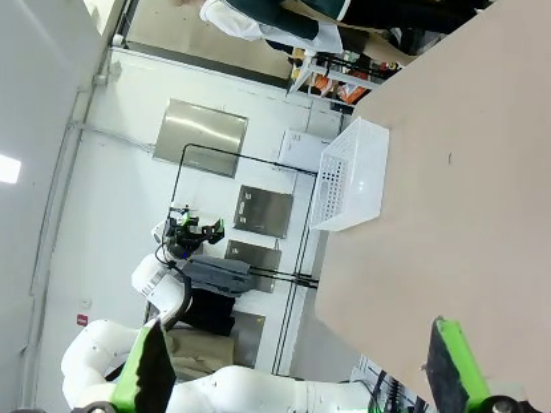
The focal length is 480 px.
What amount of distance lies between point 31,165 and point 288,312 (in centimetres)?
253.6

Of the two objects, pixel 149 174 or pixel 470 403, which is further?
pixel 149 174

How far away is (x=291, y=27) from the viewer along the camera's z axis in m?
2.134

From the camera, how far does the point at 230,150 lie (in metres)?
4.273

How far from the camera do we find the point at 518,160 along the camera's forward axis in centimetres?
53.3

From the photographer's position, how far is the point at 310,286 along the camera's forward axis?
4299mm

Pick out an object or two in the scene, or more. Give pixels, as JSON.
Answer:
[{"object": "basket", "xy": [349, 175]}]

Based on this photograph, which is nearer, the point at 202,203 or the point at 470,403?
the point at 470,403

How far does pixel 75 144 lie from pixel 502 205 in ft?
13.390

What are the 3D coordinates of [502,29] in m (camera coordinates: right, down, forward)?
(0.325, -0.252, 0.605)

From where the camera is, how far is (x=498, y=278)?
20.79 inches

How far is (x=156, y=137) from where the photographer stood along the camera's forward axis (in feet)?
13.742

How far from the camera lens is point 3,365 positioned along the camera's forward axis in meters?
3.302

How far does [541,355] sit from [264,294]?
3.935 meters

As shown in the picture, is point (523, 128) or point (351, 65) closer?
point (523, 128)

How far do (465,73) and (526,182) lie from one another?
26.5 centimetres

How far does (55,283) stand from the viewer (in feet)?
13.097

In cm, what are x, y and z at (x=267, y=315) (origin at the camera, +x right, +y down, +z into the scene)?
(-7.5, 98.4, 427.8)
